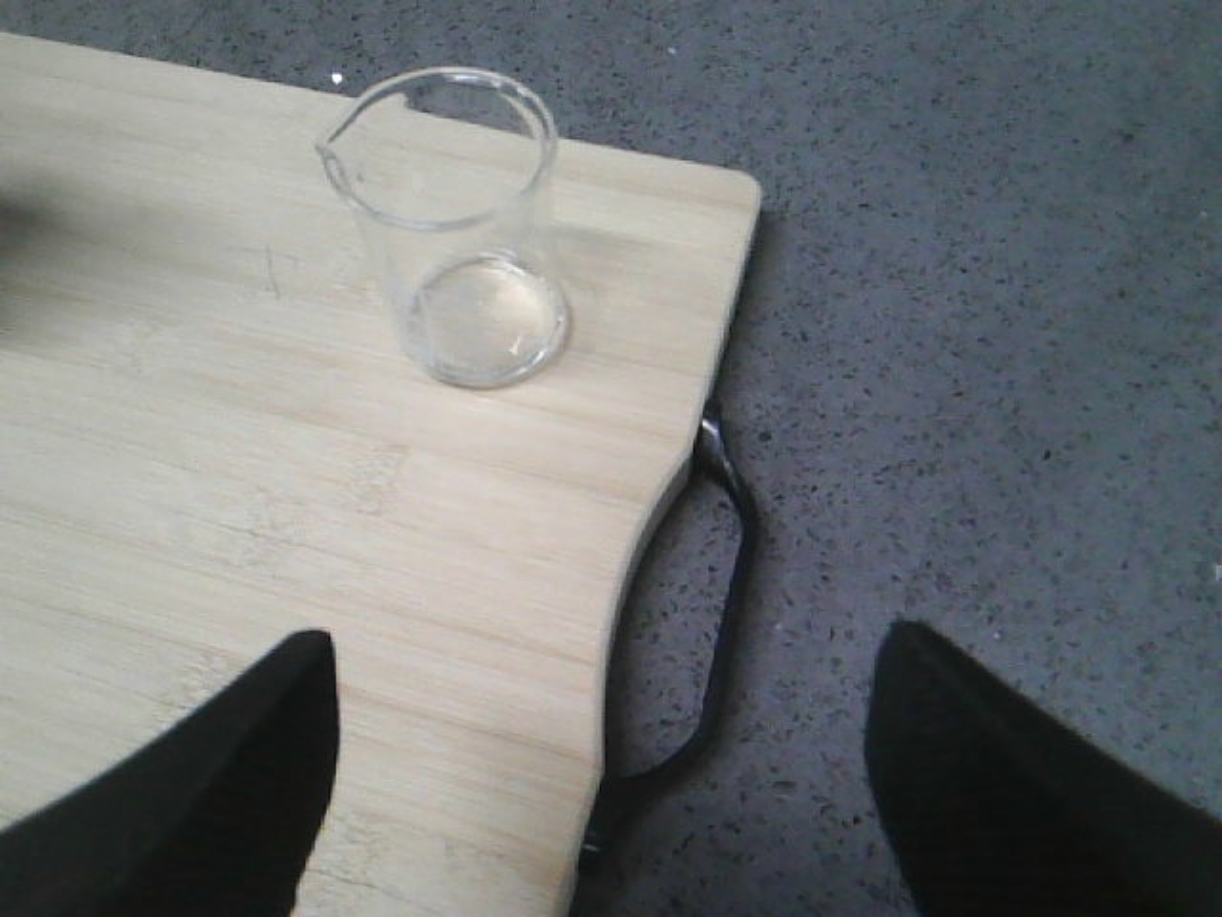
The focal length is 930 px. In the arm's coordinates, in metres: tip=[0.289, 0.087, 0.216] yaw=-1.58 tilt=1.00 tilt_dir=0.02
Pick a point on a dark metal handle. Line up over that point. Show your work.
Dark metal handle: at (728, 633)
Going straight down, the gripper lands at: (645, 866)
Gap right in the picture ≈ 0.021 m
Gap up in the picture ≈ 0.044 m
Picture right, in the arm's axes = (cos(yaw), sin(yaw)) = (cos(-1.58), sin(-1.58)) = (-0.009, -1.000)
Picture up, in the arm's axes = (-sin(yaw), cos(yaw)) = (1.000, -0.009)
Move = gap right × picture right + gap up × picture up = 0.021 × (-0.009, -1.000) + 0.044 × (1.000, -0.009) = (0.044, -0.021) m
Target = tip + move = (0.289, 0.087) + (0.044, -0.021) = (0.333, 0.066) m
Distance to move = √(0.044² + (-0.021)²) = 0.049 m
Lined up before the move (within 0.02 m)? 0.049 ≥ 0.02, so no
